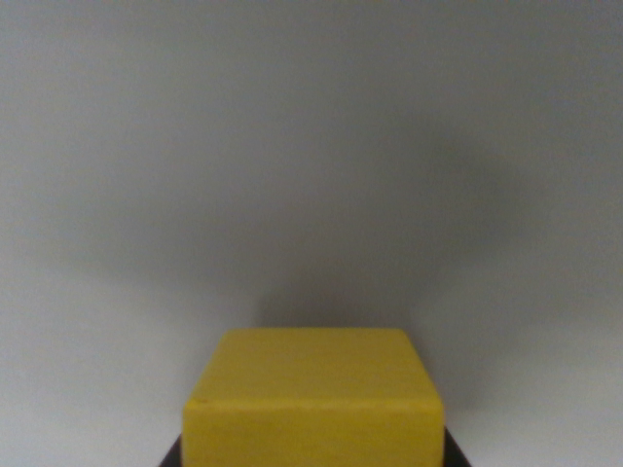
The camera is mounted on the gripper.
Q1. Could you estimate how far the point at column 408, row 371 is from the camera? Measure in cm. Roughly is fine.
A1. Around 11cm

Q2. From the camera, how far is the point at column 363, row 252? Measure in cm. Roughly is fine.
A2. Around 15cm

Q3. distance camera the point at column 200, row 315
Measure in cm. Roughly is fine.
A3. Around 15cm

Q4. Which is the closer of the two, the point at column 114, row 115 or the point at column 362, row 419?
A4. The point at column 362, row 419

